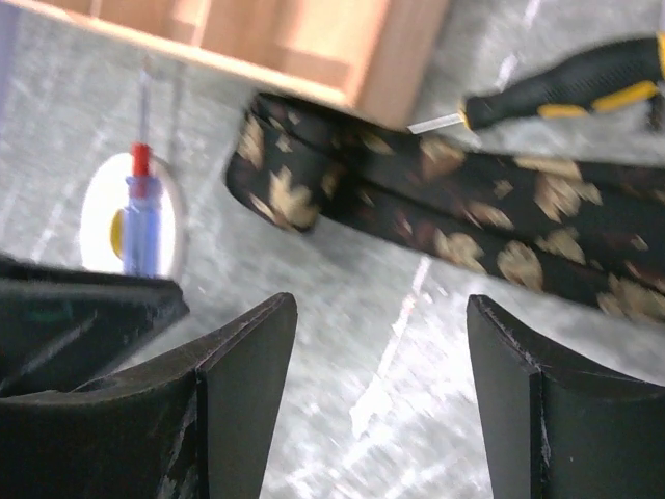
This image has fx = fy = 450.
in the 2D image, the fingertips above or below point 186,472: Above.
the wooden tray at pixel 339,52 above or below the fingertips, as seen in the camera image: Above.
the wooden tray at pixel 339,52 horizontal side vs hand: Left.
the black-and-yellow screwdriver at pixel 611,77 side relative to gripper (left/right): Right.
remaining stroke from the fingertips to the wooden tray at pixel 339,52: 16.6 cm.
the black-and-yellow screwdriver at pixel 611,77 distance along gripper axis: 7.5 cm.
